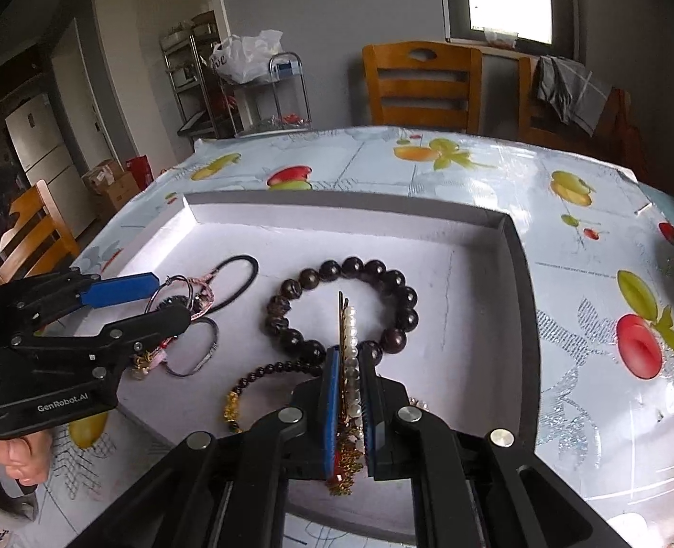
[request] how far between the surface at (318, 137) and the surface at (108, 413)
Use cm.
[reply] 42.6 centimetres
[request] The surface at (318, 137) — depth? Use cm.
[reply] 41.2 centimetres
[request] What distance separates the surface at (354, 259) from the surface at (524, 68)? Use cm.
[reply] 94.6 centimetres
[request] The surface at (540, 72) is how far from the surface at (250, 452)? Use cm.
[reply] 105.8 centimetres
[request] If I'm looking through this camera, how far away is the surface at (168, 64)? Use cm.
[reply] 160.0 centimetres
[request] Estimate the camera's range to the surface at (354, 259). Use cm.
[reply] 18.7 centimetres
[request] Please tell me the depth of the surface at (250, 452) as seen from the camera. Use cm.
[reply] 6.1 centimetres
